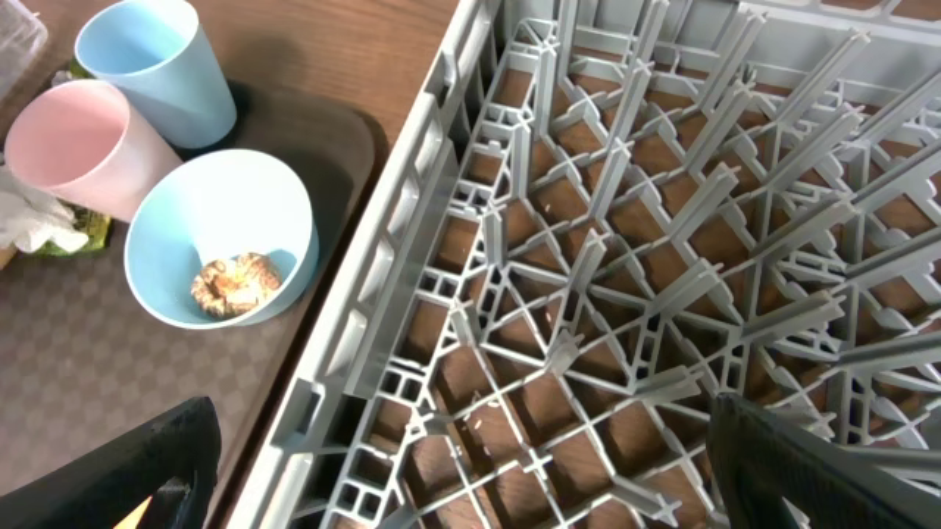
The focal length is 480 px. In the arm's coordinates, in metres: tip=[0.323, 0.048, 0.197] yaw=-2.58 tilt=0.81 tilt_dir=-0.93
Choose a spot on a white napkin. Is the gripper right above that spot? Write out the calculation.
White napkin: at (37, 219)
Spot straight below the gripper: (494, 447)
Offset right in the image ≈ -0.317 m
Offset up in the image ≈ 0.145 m
Image right, in the arm's axes = (cos(yaw), sin(yaw)) = (cos(-2.58), sin(-2.58)) = (-0.846, -0.533)
Image up, in the arm's axes = (-sin(yaw), cos(yaw)) = (0.533, -0.846)
Move = offset right * image right + offset up * image up = -0.317 * (-0.846, -0.533) + 0.145 * (0.533, -0.846) = (0.345, 0.046) m
Goal = tip + move = (0.323, 0.048) + (0.345, 0.046) = (0.668, 0.094) m
Length of the move = sqrt(0.345^2 + 0.046^2) = 0.348 m
Lined up (within 0.02 m)? 0.348 >= 0.02, so no
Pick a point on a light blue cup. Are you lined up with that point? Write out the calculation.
Light blue cup: at (227, 207)
Spot straight below the gripper: (494, 447)
Offset right in the image ≈ -0.184 m
Offset up in the image ≈ 0.153 m
Image right, in the arm's axes = (cos(yaw), sin(yaw)) = (cos(-2.58), sin(-2.58)) = (-0.846, -0.533)
Image up, in the arm's axes = (-sin(yaw), cos(yaw)) = (0.533, -0.846)
Move = offset right * image right + offset up * image up = -0.184 * (-0.846, -0.533) + 0.153 * (0.533, -0.846) = (0.237, -0.031) m
Goal = tip + move = (0.323, 0.048) + (0.237, -0.031) = (0.560, 0.017) m
Length of the move = sqrt(0.237^2 + (-0.031)^2) = 0.239 m
Lined up (within 0.02 m)? 0.239 >= 0.02, so no
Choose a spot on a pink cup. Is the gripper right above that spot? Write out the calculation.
Pink cup: at (86, 152)
Spot straight below the gripper: (494, 447)
Offset right in the image ≈ -0.255 m
Offset up in the image ≈ 0.172 m
Image right, in the arm's axes = (cos(yaw), sin(yaw)) = (cos(-2.58), sin(-2.58)) = (-0.846, -0.533)
Image up, in the arm's axes = (-sin(yaw), cos(yaw)) = (0.533, -0.846)
Move = offset right * image right + offset up * image up = -0.255 * (-0.846, -0.533) + 0.172 * (0.533, -0.846) = (0.307, -0.010) m
Goal = tip + move = (0.323, 0.048) + (0.307, -0.010) = (0.630, 0.038) m
Length of the move = sqrt(0.307^2 + (-0.010)^2) = 0.307 m
Lined up (within 0.02 m)? 0.307 >= 0.02, so no
